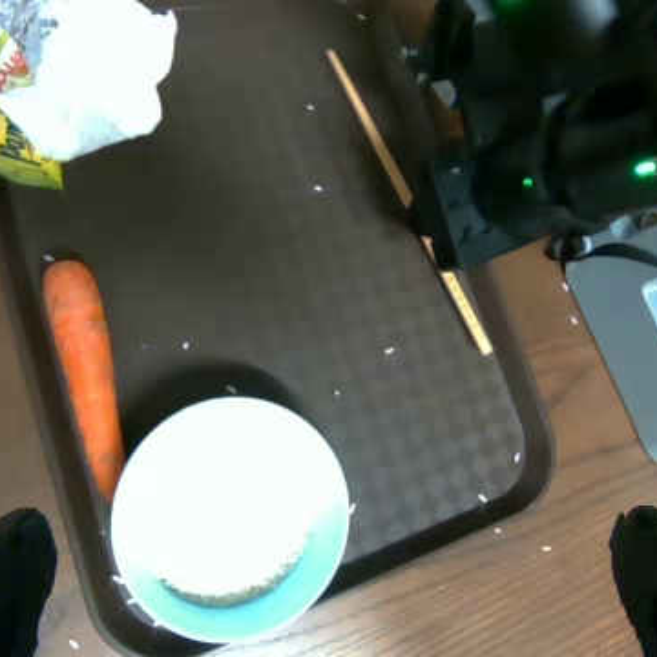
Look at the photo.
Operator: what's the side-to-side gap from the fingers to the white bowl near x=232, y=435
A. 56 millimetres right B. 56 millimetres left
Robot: B
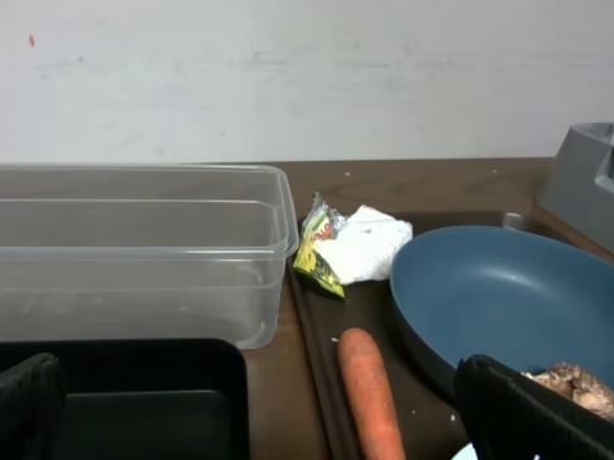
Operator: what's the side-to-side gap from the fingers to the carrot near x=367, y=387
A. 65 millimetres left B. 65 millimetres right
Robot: B
